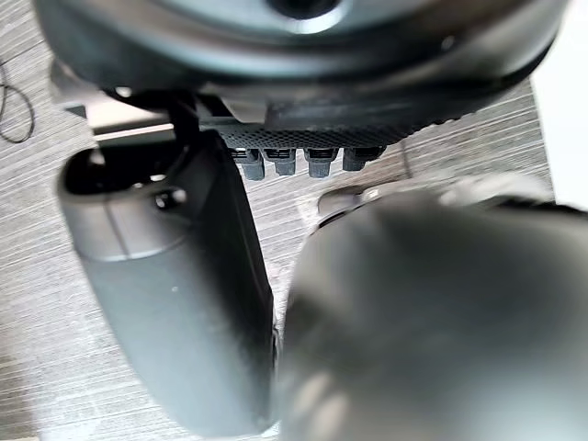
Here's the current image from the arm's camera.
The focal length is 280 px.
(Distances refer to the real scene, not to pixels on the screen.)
Operator: How far would I have to move to get from pixel (310, 141) to pixel (43, 109) in a straight line? A rough figure will do. Write numbers in words.
Robot: Eighty-eight centimetres.
Operator: How far back from the lens is pixel (246, 289)? A rough figure will do. Write numbers in words.
Robot: Six centimetres.
Operator: Camera-to-pixel (43, 109) range? A rough figure will do. Write numbers in words.
Robot: Sixty-five centimetres.
